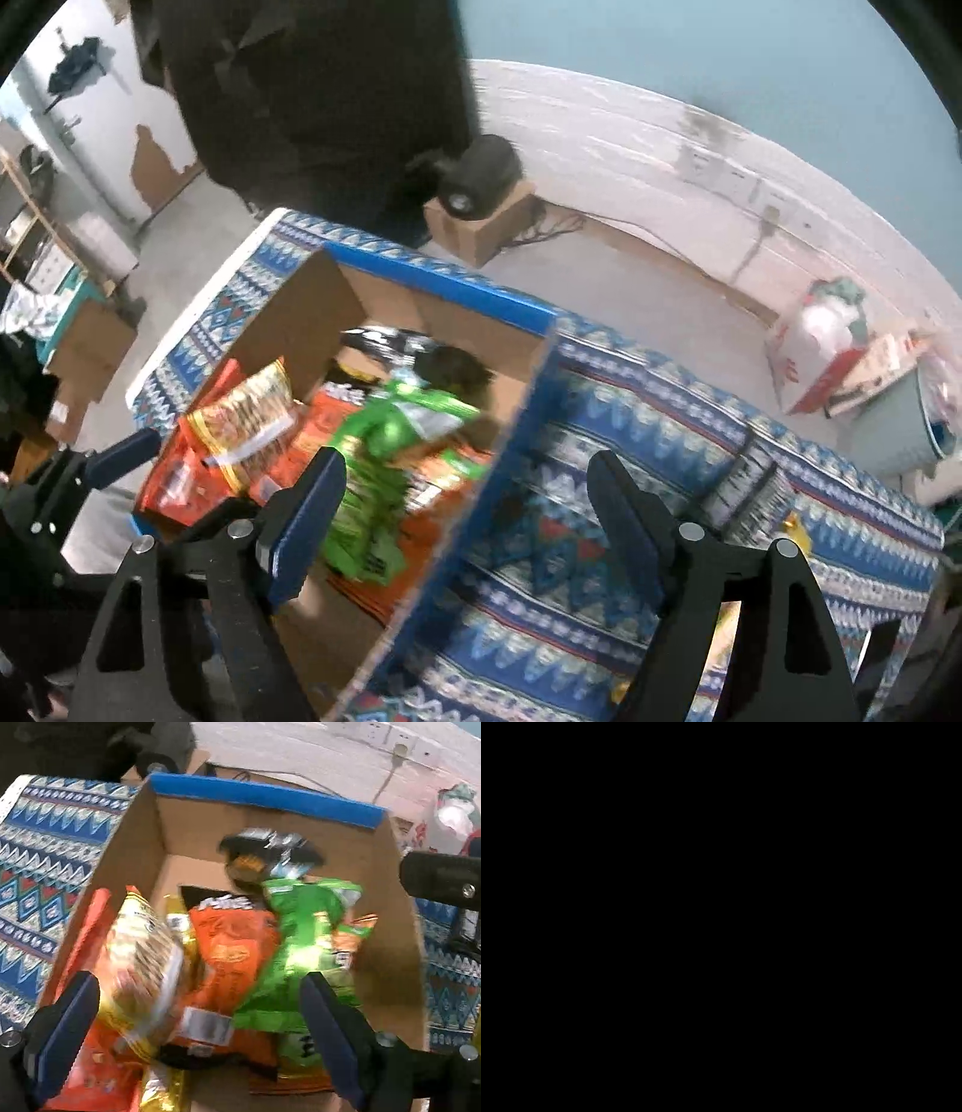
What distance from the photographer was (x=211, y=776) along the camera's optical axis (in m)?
0.939

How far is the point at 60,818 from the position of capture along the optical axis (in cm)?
35.6

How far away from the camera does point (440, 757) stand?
2.212 feet

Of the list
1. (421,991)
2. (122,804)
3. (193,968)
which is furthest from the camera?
(122,804)

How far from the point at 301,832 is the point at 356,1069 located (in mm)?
251

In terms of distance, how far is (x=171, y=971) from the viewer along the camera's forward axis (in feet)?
0.579

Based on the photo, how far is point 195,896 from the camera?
253 mm

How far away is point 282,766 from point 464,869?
90.7 cm

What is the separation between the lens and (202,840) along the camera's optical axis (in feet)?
1.053

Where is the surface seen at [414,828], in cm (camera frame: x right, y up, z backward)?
(53.7, 25.3, -82.3)

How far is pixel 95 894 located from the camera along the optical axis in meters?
0.197

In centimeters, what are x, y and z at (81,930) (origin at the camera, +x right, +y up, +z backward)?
(-10.2, -1.0, -18.3)

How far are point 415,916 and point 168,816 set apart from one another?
0.793ft

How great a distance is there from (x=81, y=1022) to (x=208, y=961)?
0.121 metres

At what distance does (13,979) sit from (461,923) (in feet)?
1.669

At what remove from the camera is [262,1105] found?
22.7cm

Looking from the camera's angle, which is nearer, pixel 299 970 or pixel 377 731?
pixel 299 970

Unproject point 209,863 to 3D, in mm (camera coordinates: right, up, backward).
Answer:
(-34, 59, -345)

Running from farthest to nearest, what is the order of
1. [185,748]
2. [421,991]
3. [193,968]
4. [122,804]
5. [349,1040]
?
[185,748] → [122,804] → [193,968] → [421,991] → [349,1040]

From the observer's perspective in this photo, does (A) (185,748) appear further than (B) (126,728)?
Yes

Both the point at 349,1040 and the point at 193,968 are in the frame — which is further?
the point at 193,968

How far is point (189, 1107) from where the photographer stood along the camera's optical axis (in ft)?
0.724

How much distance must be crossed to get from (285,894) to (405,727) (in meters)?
0.766
